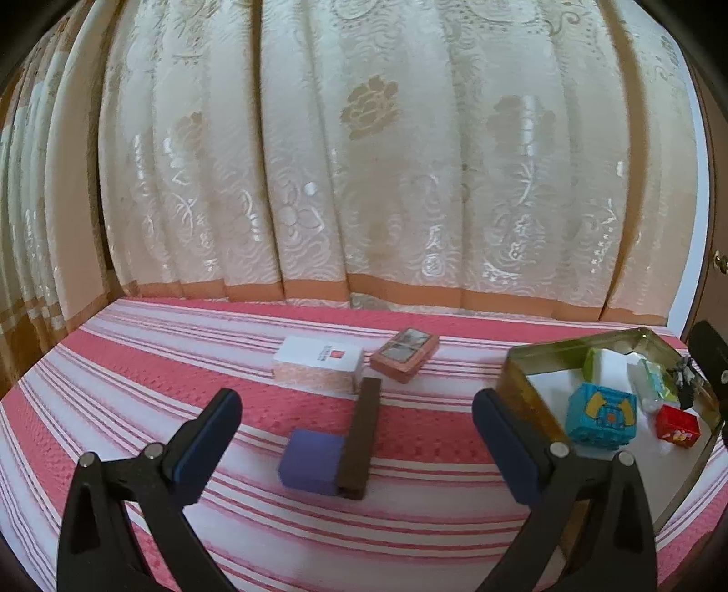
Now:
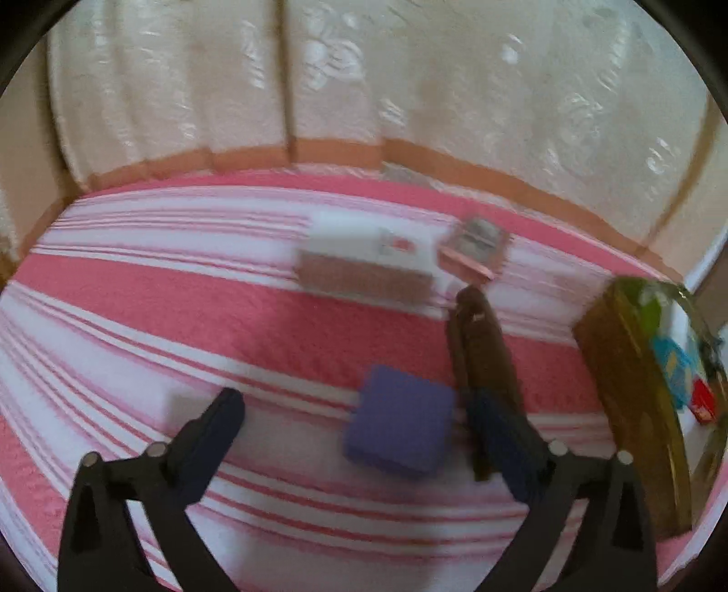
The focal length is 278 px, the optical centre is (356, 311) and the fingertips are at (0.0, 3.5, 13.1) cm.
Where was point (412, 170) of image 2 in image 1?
[374, 296]
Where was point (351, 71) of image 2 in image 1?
[315, 227]
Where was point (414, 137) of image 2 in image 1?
[369, 270]
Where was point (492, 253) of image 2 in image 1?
[413, 354]
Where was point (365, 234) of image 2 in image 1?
[314, 349]
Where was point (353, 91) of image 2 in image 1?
[317, 243]
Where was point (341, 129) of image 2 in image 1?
[312, 271]
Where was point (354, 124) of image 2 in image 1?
[321, 267]
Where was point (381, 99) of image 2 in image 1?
[339, 245]
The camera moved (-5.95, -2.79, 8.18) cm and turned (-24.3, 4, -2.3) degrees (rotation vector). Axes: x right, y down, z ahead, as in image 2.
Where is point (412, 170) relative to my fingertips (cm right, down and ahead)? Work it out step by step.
Same point in image 1: (374, 296)
Lens distortion: too large to triangulate
Depth by eye ≈ 26.7 cm
Right of the camera ≈ 6.0 cm
Down from the camera ≈ -15.2 cm
Offset = (right, down, depth) - fingertips = (6.0, -15.2, 26.7) - (0.0, 3.5, 13.1) = (6.0, -18.7, 13.6) cm
Is that point where the fingertips would close? no
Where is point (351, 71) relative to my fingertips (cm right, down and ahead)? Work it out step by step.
Same point in image 1: (315, 227)
Lens distortion: large, but it mostly cancels out here
With the camera's turn undone = (315, 227) rotated by (24.3, -4, 2.3) degrees = (288, 63)
Parallax in x = 288 - 351 = -63 px
Pixels from centre = 288 - 356 = -68 px
Depth = (focal length * move right - pixels from centre * move ahead) / parallax = (278 * (-5.95) - (-68) * 8.18) / (-63) = (-1654.1 - (-556.24)) / (-63) = -1097.86 / (-63) = 17.4 cm
Right of the camera ≈ -0.4 cm
Down from the camera ≈ -20.7 cm
Offset = (right, down, depth) - fingertips = (-0.4, -20.7, 17.4) - (0.0, 3.5, 13.1) = (-0.4, -24.2, 4.3) cm
Is that point where the fingertips would close? no
